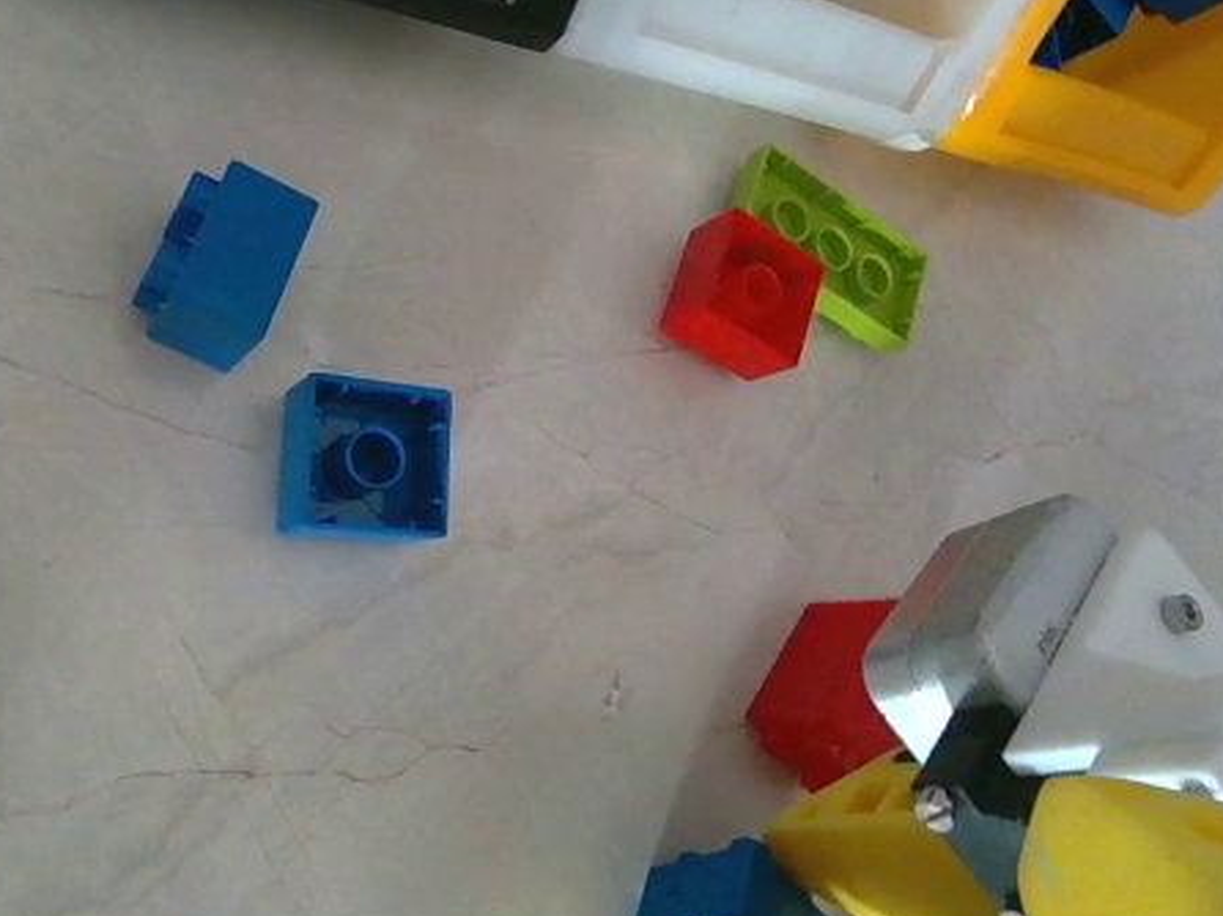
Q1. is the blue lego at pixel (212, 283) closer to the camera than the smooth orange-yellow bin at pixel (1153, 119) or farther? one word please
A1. closer

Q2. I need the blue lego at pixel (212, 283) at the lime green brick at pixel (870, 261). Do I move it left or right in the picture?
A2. right

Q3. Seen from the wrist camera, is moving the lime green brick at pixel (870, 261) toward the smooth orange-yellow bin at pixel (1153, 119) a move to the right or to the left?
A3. right

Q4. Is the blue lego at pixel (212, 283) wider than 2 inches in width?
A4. no

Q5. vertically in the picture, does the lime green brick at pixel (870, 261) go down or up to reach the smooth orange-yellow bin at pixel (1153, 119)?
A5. up

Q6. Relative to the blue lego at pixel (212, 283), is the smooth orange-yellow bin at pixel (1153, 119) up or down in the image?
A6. up

